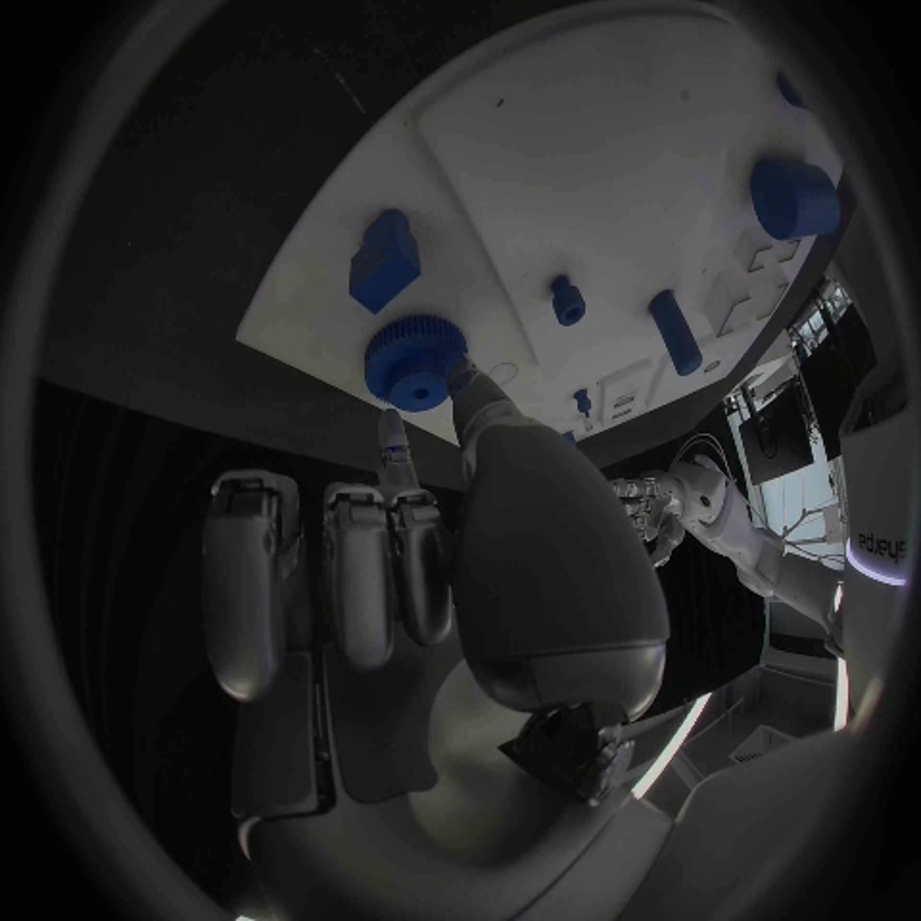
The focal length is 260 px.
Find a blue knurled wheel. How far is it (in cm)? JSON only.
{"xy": [415, 357], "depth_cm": 12.5}
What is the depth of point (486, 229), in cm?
7.6
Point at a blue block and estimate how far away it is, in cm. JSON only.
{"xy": [382, 259], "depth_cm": 6.8}
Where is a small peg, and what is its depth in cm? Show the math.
Location: (566, 296)
Endpoints: (565, 274), (571, 326)
Span in the image = sqrt((571 - 565)**2 + (326 - 274)**2) = 52 px
True span ~ 1.9 cm
Depth = focal length * true span / span in the image = 260 * 1.9 / 52 = 9.5 cm
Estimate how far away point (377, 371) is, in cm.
13.0
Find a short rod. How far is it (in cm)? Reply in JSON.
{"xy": [674, 332], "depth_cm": 10.1}
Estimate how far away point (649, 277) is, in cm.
9.7
